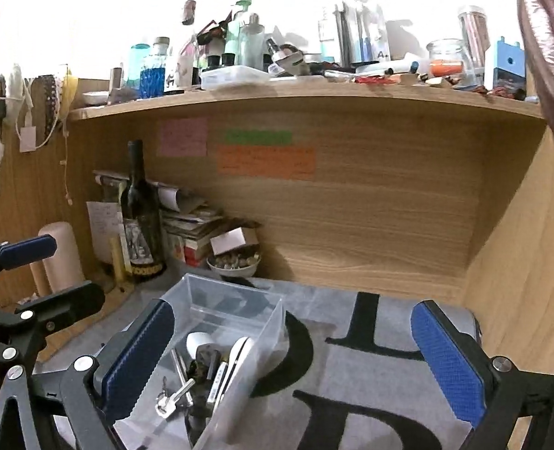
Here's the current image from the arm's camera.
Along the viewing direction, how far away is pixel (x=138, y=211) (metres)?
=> 0.464
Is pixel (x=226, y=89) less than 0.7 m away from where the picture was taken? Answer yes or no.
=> yes
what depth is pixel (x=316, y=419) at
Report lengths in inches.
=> 10.5
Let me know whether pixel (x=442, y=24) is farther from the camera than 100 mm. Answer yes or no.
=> yes
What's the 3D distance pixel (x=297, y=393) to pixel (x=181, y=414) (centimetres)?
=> 14.3
